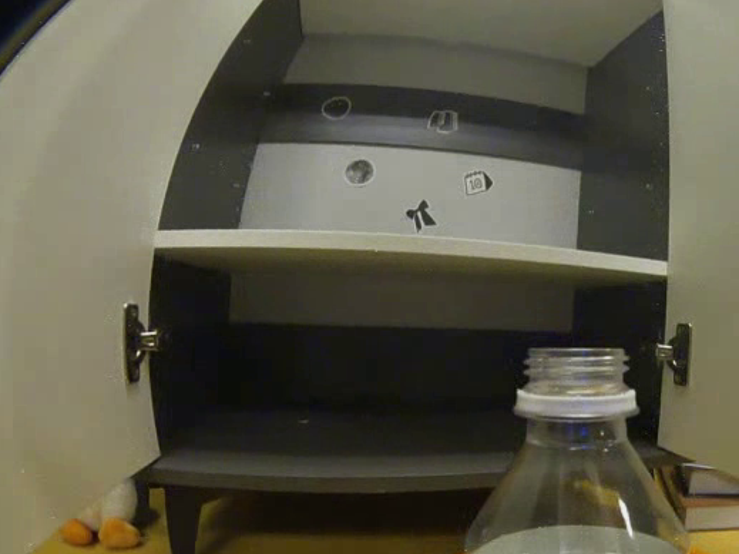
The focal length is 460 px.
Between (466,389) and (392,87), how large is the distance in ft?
1.81

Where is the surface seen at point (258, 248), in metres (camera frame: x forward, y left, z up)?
(0.392, 0.099, 0.030)

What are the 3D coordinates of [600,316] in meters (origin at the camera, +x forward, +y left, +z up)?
(0.528, -0.290, -0.055)

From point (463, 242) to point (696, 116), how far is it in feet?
0.92

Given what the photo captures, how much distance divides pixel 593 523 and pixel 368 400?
58.5 cm

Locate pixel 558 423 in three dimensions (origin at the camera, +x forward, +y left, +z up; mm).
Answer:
(98, -44, -40)

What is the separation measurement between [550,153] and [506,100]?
13.0 cm

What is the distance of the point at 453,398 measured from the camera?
64.7 centimetres

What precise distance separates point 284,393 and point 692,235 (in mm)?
572

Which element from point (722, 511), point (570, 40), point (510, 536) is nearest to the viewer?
point (510, 536)

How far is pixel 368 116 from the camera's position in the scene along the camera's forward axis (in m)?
0.70

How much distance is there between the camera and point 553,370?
0.339ft

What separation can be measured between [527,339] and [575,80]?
529 millimetres

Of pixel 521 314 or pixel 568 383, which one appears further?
pixel 521 314

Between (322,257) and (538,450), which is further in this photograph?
(322,257)

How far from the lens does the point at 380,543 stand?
0.43 m

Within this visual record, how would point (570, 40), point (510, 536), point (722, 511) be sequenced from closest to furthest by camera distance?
1. point (510, 536)
2. point (722, 511)
3. point (570, 40)

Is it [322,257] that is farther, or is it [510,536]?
[322,257]

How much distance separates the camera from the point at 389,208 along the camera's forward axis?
688mm

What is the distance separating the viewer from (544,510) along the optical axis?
3.52 inches

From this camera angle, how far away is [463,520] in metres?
0.48

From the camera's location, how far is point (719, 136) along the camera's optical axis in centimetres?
31.6

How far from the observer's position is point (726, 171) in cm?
30.5
